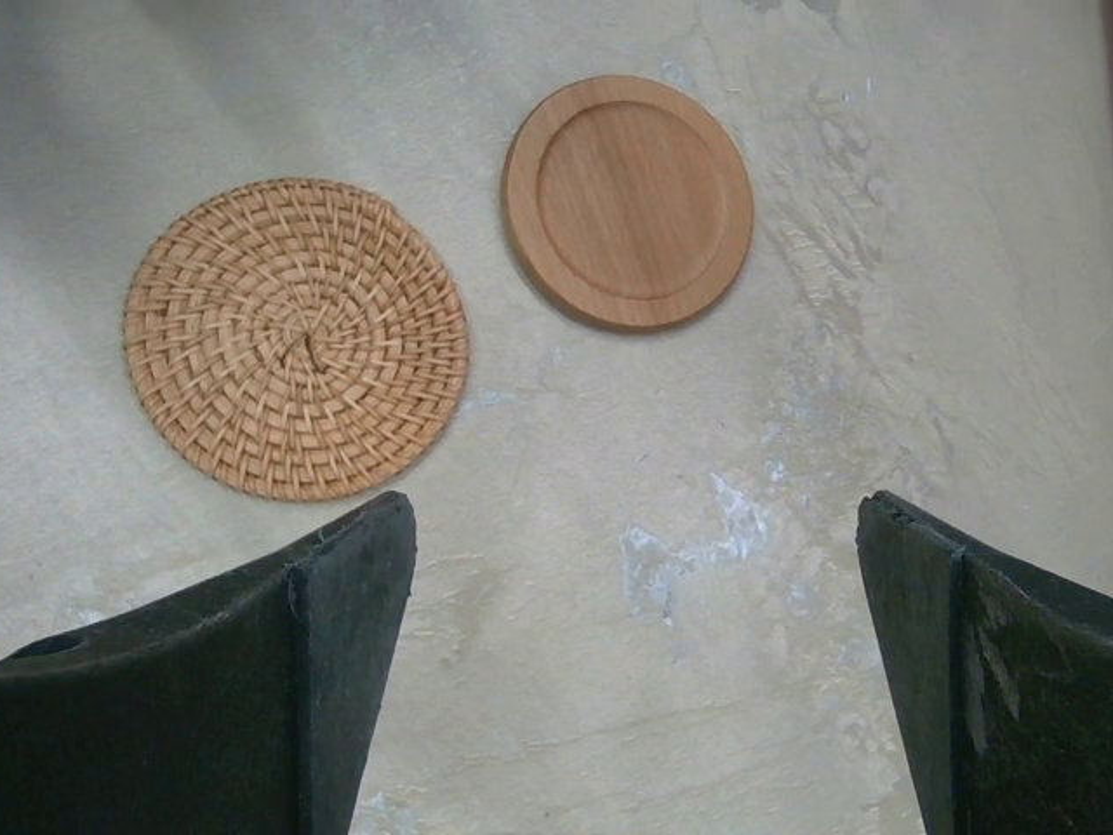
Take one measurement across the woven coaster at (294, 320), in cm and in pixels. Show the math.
Real size: about 9.6 cm
Edges: (159, 427), (433, 253)
Size in pixels = sqrt((433 - 159)^2 + (427 - 253)^2) = 325 px
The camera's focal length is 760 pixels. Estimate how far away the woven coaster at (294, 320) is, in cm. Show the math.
Distance from the camera = focal length * real size / size in pixels = 760 * 9.6 / 325 = 22.4 cm
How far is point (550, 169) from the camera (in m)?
0.25
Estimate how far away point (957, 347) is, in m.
0.31
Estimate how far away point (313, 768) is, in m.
0.10
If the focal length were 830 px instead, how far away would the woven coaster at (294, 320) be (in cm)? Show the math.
Distance from the camera = focal length * real size / size in pixels = 830 * 9.6 / 325 = 24.5 cm
